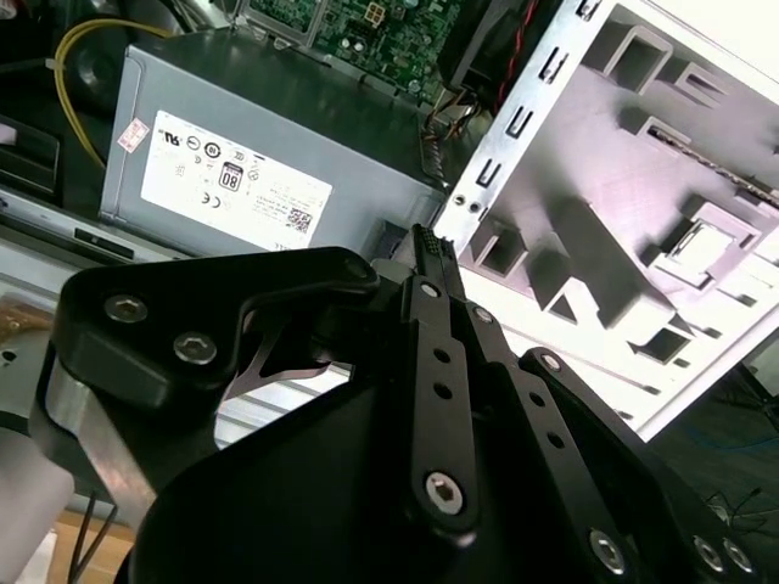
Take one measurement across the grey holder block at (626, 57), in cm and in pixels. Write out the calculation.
Actual span ≈ 3.6 cm
Endpoints: (613, 79), (645, 28)
Span in the image = √((645 − 613)² + (79 − 28)²) = 60 px
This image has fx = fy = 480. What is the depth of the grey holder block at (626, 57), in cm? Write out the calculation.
Distance from the camera = focal length × actual span ÷ span in the image = 480 × 3.6 ÷ 60 = 28.8 cm
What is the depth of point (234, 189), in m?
0.21
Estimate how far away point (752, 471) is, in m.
1.80
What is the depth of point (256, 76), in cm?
22.7
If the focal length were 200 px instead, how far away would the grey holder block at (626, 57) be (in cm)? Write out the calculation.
Distance from the camera = focal length × actual span ÷ span in the image = 200 × 3.6 ÷ 60 = 12.0 cm
